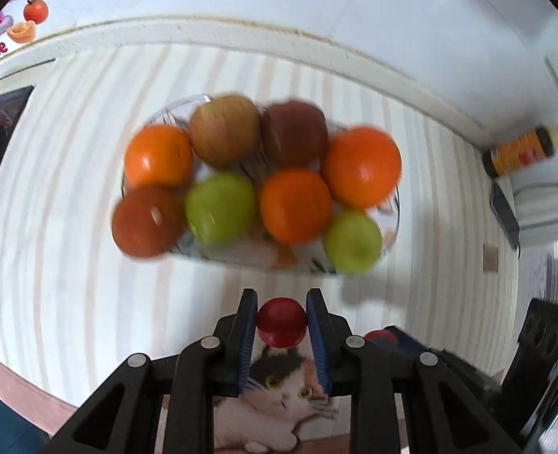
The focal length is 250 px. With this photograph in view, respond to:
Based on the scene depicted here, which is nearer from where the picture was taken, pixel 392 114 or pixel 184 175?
pixel 184 175

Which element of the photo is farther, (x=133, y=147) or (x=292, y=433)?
(x=292, y=433)

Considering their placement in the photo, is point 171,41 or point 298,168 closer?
point 298,168

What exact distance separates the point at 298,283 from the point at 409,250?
15.3cm

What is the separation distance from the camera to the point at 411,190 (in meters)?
0.294

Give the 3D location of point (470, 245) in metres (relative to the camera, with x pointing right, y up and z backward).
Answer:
(0.317, -0.028, -0.315)

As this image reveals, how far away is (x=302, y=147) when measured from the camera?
0.192 metres

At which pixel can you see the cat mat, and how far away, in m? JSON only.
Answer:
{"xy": [278, 411], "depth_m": 0.208}

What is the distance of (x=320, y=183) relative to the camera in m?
0.196

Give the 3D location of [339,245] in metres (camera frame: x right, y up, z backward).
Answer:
(0.048, -0.014, -0.191)

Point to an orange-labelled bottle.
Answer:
(525, 151)

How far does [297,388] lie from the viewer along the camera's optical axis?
0.715 feet

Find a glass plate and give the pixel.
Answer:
[394,215]

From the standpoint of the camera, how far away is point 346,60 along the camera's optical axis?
0.883ft

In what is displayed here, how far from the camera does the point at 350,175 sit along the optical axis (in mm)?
194

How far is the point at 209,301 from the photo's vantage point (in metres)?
0.214

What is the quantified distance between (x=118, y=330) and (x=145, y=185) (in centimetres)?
14.8

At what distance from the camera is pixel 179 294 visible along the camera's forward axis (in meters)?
0.209

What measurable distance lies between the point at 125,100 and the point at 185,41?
11.8 cm

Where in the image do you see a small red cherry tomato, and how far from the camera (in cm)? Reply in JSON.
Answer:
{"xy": [281, 321], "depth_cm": 11.1}

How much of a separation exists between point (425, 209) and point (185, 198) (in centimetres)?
30.0

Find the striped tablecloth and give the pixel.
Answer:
[58,239]
